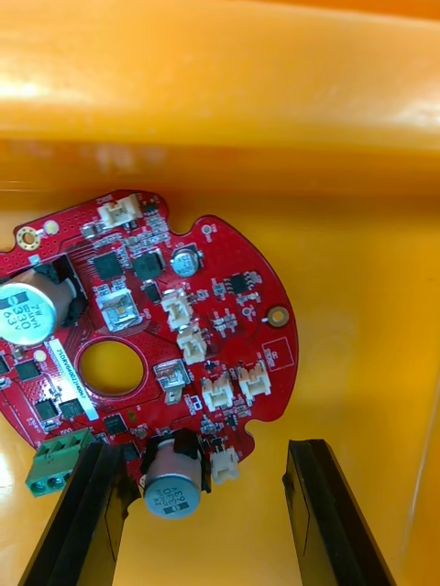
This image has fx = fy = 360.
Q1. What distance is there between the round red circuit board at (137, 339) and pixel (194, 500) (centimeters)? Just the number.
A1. 5

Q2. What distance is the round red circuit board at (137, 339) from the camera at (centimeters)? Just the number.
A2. 10

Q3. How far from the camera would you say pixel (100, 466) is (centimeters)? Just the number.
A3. 9

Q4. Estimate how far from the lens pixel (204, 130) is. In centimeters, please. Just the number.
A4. 4

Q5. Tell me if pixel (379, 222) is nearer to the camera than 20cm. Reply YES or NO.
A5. YES

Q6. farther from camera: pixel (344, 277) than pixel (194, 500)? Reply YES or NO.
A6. YES

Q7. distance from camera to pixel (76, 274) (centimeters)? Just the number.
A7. 10

